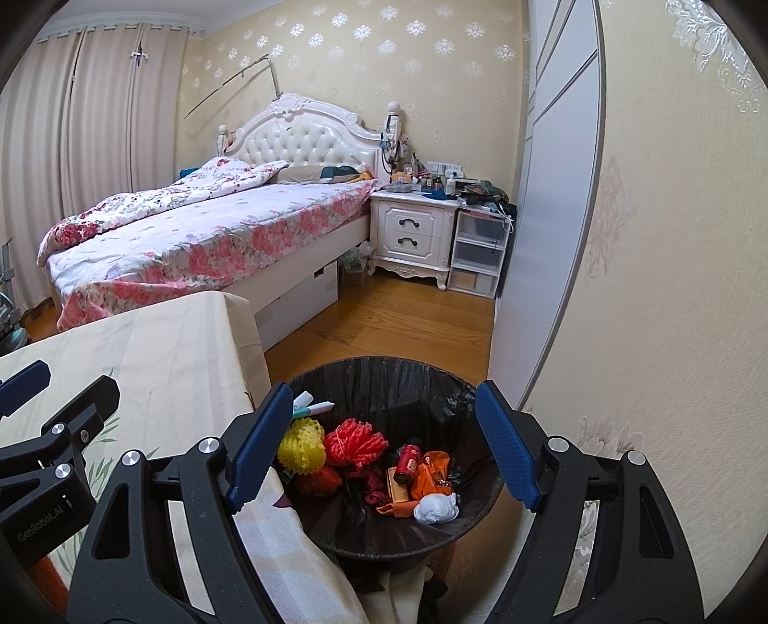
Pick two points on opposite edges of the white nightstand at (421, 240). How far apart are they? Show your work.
True size ≈ 49.9 cm
Endpoints: (370, 233), (451, 244)
Size in pixels = √((451 − 370)² + (244 − 233)²) = 82 px
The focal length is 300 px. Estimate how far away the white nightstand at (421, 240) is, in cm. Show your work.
Depth = focal length × true size ÷ size in pixels = 300 × 49.9 ÷ 82 = 182.6 cm
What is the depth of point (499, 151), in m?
1.693
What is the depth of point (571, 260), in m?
0.365
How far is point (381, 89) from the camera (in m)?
1.736
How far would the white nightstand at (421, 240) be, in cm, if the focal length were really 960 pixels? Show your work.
Depth = focal length × true size ÷ size in pixels = 960 × 49.9 ÷ 82 = 584.2 cm
